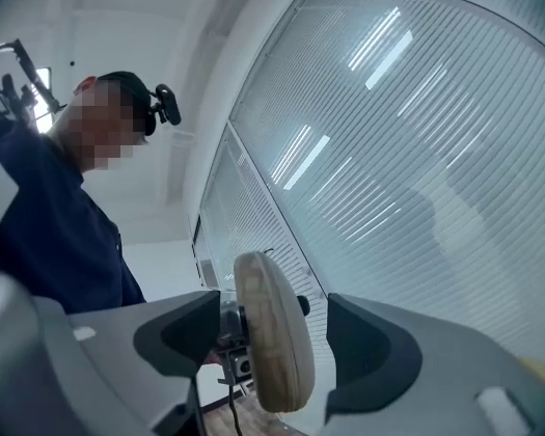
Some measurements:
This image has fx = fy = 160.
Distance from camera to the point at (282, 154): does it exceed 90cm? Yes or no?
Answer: No.
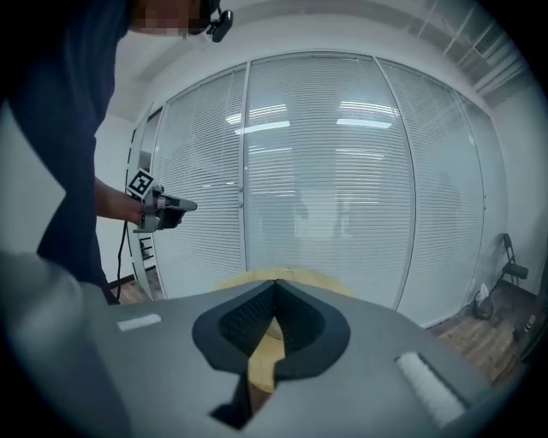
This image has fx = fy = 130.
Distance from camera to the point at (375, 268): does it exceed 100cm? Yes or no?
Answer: No.
